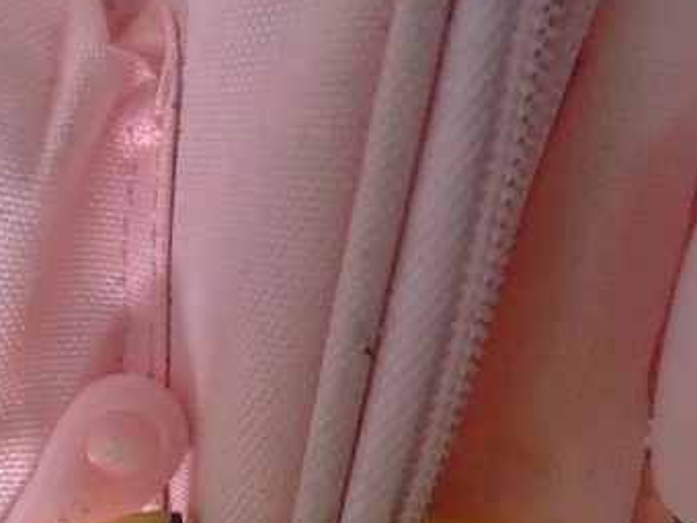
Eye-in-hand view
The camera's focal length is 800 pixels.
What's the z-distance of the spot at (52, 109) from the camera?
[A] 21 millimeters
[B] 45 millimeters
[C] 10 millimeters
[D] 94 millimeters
D
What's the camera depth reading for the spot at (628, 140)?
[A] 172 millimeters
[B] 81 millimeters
B
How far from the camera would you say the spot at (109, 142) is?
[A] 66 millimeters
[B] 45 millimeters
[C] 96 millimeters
C
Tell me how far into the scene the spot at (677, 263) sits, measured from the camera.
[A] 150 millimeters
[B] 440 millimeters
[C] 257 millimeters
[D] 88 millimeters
D
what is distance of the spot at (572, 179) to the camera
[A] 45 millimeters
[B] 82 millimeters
B
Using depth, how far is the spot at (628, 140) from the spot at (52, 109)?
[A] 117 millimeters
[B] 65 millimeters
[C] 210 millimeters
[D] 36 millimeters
B
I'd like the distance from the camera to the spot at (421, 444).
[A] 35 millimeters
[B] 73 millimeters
B
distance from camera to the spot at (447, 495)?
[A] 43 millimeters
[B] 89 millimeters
B
